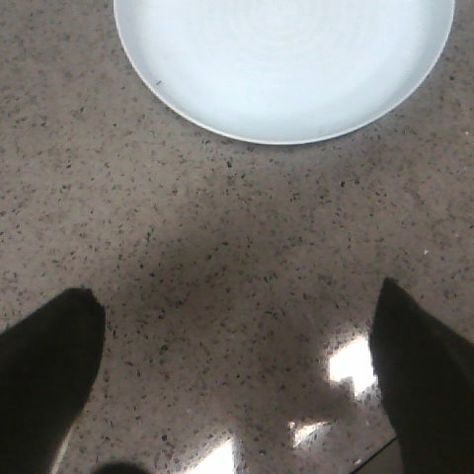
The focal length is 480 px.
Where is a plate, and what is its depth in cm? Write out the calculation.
Location: (258, 71)
Endpoints: (136, 72), (430, 72)
Apparent size = 430 - 136 = 294 px
Actual size ≈ 15.3 cm
Distance = focal length * actual size / apparent size = 480 * 15.3 / 294 = 25.0 cm
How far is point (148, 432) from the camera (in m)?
0.23
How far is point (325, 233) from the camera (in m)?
0.25
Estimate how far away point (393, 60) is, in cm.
26.7
